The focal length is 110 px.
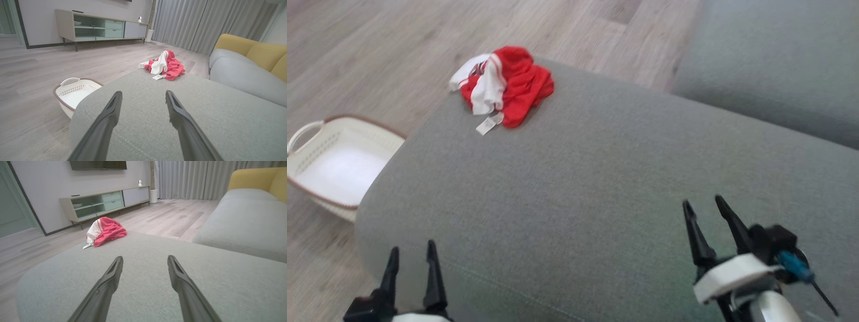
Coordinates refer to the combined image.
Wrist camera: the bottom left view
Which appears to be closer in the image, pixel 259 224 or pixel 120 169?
pixel 259 224

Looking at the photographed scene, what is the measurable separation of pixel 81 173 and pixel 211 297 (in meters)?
2.520

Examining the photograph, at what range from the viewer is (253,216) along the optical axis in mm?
598

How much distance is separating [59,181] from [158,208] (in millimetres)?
1947

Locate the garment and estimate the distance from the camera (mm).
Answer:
[105,231], 487 mm

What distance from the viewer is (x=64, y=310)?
0.231 m

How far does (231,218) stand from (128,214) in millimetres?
2084

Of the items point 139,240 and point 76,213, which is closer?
point 139,240

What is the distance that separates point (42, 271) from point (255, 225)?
89.9cm

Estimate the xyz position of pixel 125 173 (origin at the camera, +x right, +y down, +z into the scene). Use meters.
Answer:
(-0.417, -1.825, 2.589)

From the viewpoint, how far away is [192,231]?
53.99 inches

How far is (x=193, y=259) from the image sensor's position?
309 millimetres

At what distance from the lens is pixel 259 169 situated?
5.634 feet

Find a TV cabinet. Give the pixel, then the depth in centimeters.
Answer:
[105, 203], 202.6 centimeters

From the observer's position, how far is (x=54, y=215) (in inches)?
69.19

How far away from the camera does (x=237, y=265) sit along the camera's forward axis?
0.270m

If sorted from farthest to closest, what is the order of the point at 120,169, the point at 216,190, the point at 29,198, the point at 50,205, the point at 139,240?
the point at 216,190 → the point at 120,169 → the point at 50,205 → the point at 29,198 → the point at 139,240

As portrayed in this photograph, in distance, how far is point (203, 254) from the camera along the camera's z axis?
326 millimetres

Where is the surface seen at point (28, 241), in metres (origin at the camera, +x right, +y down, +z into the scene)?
(-1.802, -0.140, 1.660)
